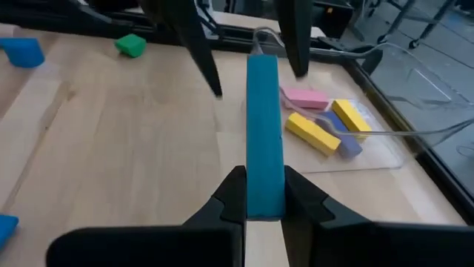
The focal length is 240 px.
> Jaw opening for the teal bar seen at (265, 170)? Reply in plain English.
To fit around the teal bar seen at (265, 170), the fingers should spread 14 mm.
> What is the depth value of the teal bar seen at (265, 170)? Reply in plain English.
The teal bar seen at (265, 170) has a depth from the camera of 91 mm.
